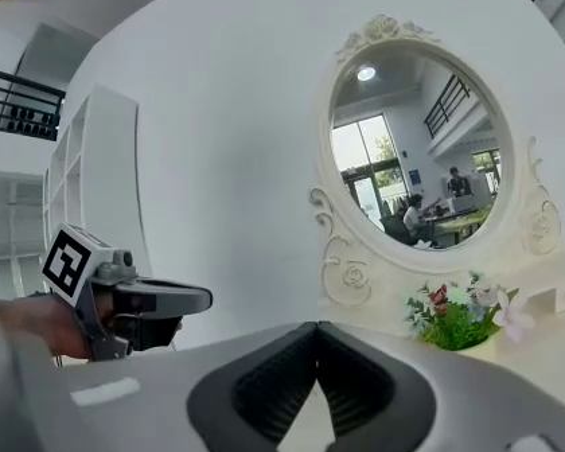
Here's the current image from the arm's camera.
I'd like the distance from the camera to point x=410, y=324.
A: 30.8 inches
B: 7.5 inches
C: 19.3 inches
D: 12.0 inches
D: 12.0 inches
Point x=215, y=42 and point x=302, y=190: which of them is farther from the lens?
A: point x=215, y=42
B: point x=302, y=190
A: point x=215, y=42
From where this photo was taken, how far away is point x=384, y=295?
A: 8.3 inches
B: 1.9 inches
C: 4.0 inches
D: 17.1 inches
D: 17.1 inches
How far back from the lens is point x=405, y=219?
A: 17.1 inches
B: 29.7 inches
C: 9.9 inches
A: 17.1 inches
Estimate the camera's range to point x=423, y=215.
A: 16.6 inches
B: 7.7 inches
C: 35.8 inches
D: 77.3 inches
A: 16.6 inches
